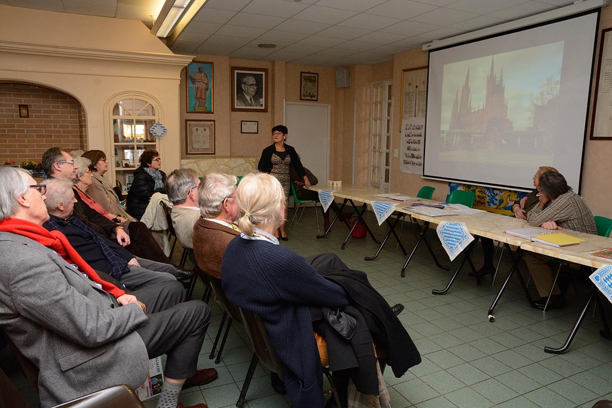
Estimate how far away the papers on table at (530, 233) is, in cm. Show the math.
Edge pixels: (505, 232), (551, 232)
Physical span ≈ 36.6 cm
Span in the image = 551 - 505 = 46 px
Focal length ≈ 430 px
Depth = focal length · physical span / span in the image = 430 · 36.6 / 46 = 342.1 cm
